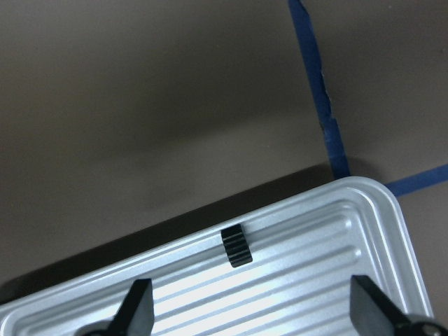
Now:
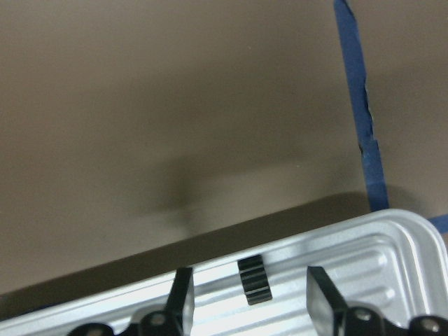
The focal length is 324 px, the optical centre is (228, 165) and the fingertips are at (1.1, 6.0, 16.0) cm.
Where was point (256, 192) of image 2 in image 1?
[233, 171]
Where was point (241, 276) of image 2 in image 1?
[224, 243]
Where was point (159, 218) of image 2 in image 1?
[151, 199]
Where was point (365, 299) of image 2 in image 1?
[336, 258]
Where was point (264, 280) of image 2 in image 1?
[245, 244]
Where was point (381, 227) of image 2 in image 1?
[344, 193]
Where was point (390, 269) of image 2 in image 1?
[355, 230]
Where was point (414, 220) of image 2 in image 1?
[371, 185]
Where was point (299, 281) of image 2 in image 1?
[277, 246]
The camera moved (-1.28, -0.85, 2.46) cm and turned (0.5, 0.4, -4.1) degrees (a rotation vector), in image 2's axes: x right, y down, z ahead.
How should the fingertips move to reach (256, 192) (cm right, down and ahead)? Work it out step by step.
In image 1: (233, 171)
Lens distortion: small
Corrected for the turn = (233, 171) rotated by (-0.5, -0.4, 4.1) degrees = (230, 174)
Disparity in x = 230 − 256 = -26 px
Pixels from centre = 230 − 228 = 2 px
Depth = (focal length × move right − pixels from centre × move ahead) ÷ disparity = (324 × (-1.28) − 2 × 2.46) ÷ (-26) = (-414.72 − 4.92) ÷ (-26) = -419.64 ÷ (-26) = 16.1 cm
Right of the camera = (x − centre x) × depth ÷ focal length = (256 − 228) × 16.1 ÷ 324 = 1.4 cm
Down from the camera = (y − centre y) × depth ÷ focal length = (192 − 165) × 16.1 ÷ 324 = 1.3 cm
From the fingertips = (right, down, depth) − fingertips = (1.4, 1.3, 16.1) − (1.1, 6.0, 16.0) = (0.3, -4.7, 0.1) cm
If I closed now, would that point be between the fingertips? no
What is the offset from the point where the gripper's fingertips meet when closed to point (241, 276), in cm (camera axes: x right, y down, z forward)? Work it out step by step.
In image 1: (224, 243)
Lens distortion: small
Corrected for the turn = (224, 243) rotated by (-0.5, -0.4, 4.1) degrees = (216, 245)
Disparity in y = 245 − 276 = -31 px
Pixels from centre = 245 − 165 = 80 px
Depth = (focal length × move down − pixels from centre × move ahead) ÷ disparity = (324 × (-0.85) − 80 × 2.46) ÷ (-31) = (-275.4 − 196.8) ÷ (-31) = -472.2 ÷ (-31) = 15.2 cm
Right of the camera = (x − centre x) × depth ÷ focal length = (241 − 228) × 15.2 ÷ 324 = 0.6 cm
Down from the camera = (y − centre y) × depth ÷ focal length = (276 − 165) × 15.2 ÷ 324 = 5.2 cm
From the fingertips = (right, down, depth) − fingertips = (0.6, 5.2, 15.2) − (1.1, 6.0, 16.0) = (-0.5, -0.8, -0.8) cm
If I closed now, would that point be between the fingertips? yes
